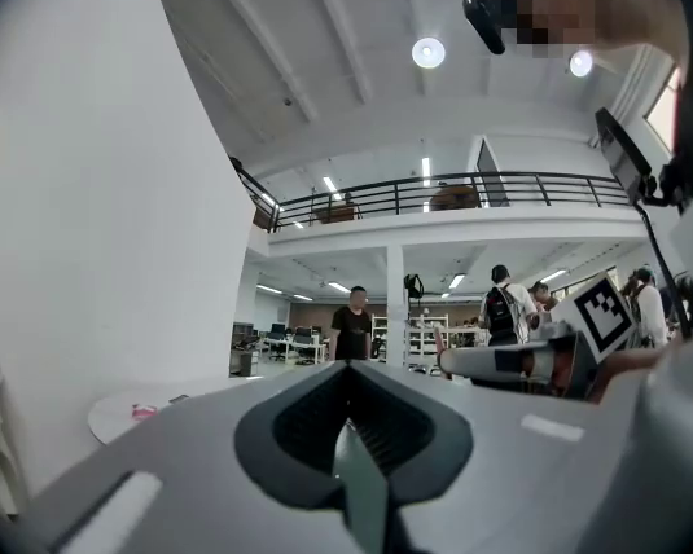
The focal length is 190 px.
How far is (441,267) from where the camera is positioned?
4154mm

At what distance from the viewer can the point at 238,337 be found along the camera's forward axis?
4.139 metres

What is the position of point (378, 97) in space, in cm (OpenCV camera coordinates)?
(79.8, -442.2, 373.9)

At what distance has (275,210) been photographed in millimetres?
3954

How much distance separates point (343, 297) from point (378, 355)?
2695mm

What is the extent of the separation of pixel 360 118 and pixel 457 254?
3.868 m

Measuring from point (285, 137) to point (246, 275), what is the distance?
12.854ft

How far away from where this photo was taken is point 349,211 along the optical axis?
3513mm

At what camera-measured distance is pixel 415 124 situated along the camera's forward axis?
345.9 centimetres

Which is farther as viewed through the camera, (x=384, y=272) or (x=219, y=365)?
(x=384, y=272)

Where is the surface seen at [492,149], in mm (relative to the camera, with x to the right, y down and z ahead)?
(3025, -2613, 3018)

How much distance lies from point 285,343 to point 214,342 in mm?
5327

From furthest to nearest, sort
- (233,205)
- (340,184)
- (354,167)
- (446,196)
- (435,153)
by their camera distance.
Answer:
(340,184) → (354,167) → (435,153) → (446,196) → (233,205)

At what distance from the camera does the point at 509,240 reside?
232.6 cm

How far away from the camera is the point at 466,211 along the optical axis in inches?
98.14

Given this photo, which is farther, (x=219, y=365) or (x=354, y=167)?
(x=354, y=167)

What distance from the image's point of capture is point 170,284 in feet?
2.728

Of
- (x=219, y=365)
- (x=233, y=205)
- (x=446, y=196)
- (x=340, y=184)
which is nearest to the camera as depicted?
(x=219, y=365)

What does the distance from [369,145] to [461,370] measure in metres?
4.669

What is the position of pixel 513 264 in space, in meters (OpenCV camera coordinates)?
(3.700, -0.246, 3.559)

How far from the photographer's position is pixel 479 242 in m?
2.498

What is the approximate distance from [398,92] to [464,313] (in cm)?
667.6

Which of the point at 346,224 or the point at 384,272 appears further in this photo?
the point at 384,272
